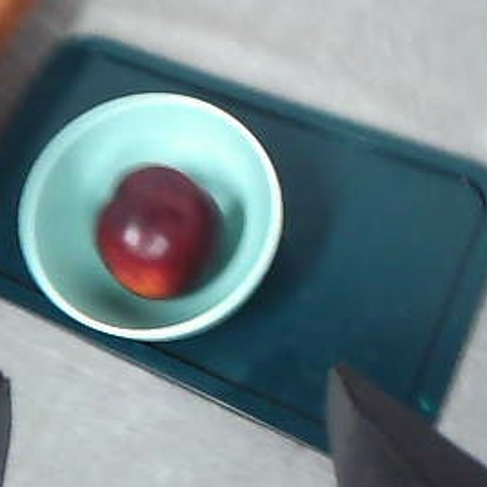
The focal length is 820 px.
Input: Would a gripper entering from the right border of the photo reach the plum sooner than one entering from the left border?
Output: no
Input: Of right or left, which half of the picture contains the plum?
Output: left
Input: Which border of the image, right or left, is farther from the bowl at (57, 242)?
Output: right
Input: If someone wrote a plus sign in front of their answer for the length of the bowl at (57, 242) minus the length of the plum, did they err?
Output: no
